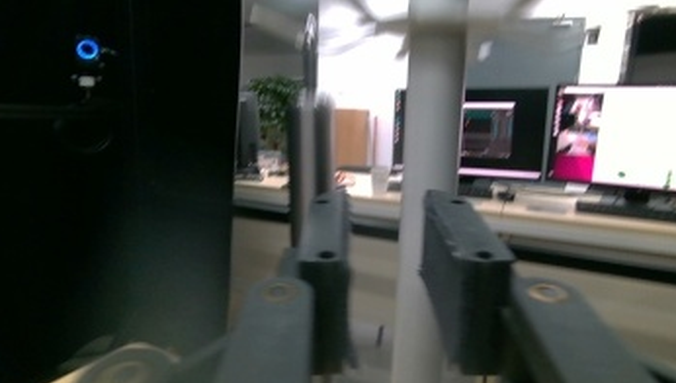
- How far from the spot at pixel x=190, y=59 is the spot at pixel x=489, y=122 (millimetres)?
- 1121 mm.
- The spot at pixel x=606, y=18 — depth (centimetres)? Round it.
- 386 cm.
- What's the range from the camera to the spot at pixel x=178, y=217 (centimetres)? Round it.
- 148 cm.
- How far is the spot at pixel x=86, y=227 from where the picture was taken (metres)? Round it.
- 1.47 m.
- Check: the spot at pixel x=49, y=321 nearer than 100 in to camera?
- Yes.
